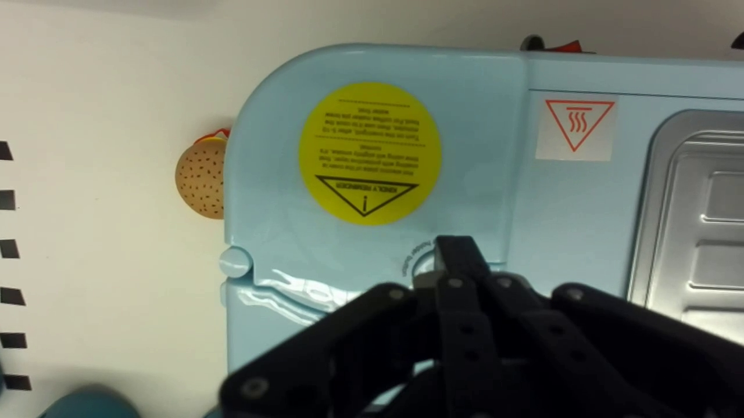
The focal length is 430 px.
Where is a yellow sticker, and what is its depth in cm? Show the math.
Position in the image: (370, 150)
Opposite edges: (369, 82), (369, 224)
Size in the image = 224 − 82 = 142 px
Real size ≈ 6.4 cm
Distance = focal length × real size ÷ size in the image = 430 × 6.4 ÷ 142 = 19.4 cm
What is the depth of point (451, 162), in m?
0.19
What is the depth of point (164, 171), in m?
0.41
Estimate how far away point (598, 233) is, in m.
0.21
